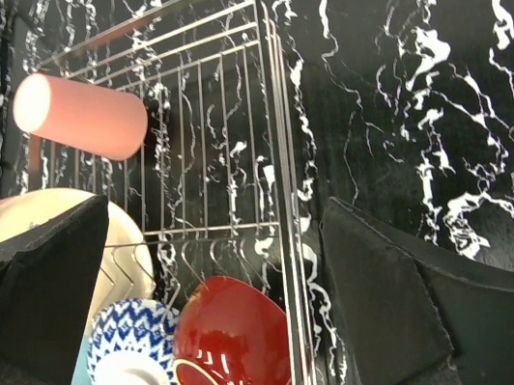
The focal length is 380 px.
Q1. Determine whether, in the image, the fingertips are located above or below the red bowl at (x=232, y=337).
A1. above

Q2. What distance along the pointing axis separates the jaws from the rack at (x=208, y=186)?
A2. approx. 6.9 in

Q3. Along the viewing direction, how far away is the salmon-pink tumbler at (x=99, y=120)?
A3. approx. 16.1 in

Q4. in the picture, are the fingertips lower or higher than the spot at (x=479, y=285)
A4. higher

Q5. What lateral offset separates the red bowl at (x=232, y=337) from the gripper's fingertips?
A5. 0.6 in to the right

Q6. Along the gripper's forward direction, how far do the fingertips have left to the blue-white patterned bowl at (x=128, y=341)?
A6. approx. 0.3 in

